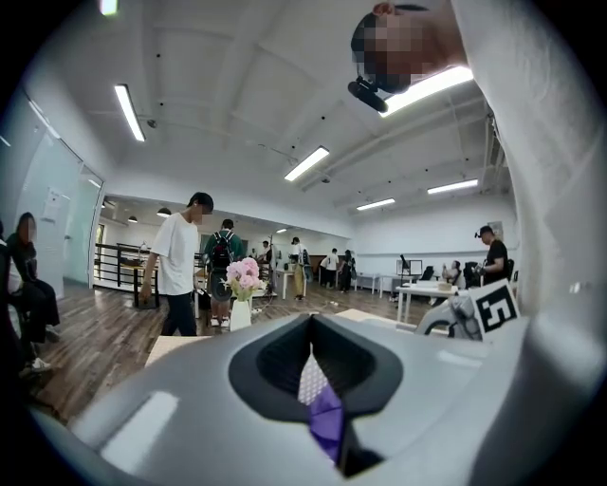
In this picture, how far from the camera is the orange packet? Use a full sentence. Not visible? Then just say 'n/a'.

n/a

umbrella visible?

No

